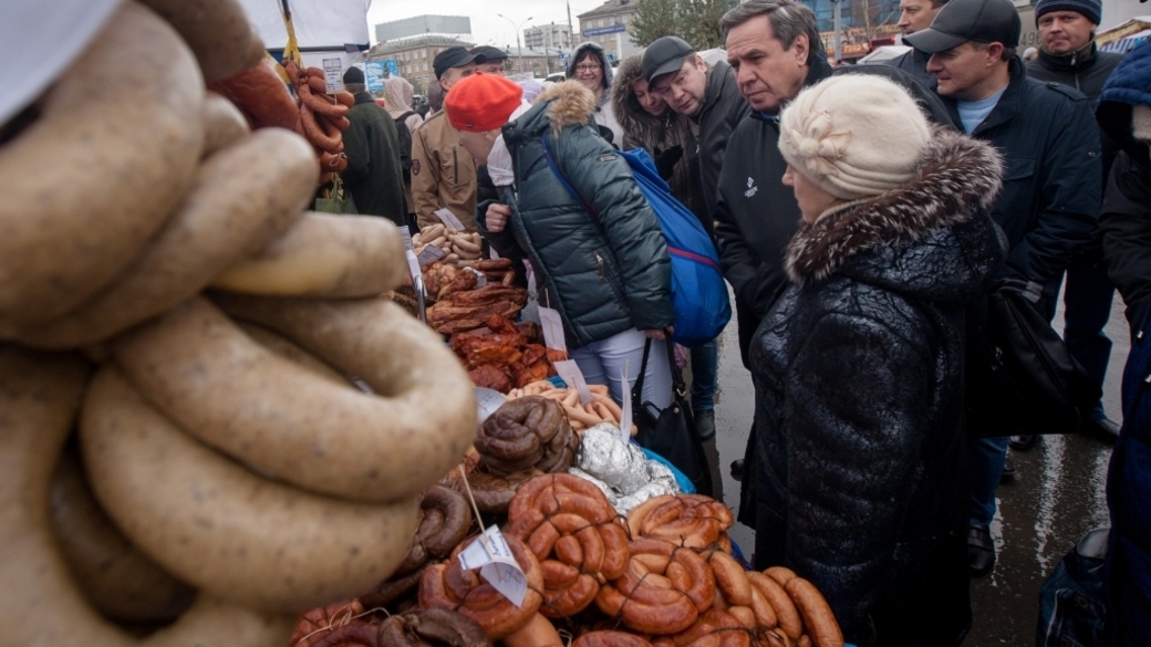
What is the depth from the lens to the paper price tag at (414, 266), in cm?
315.2
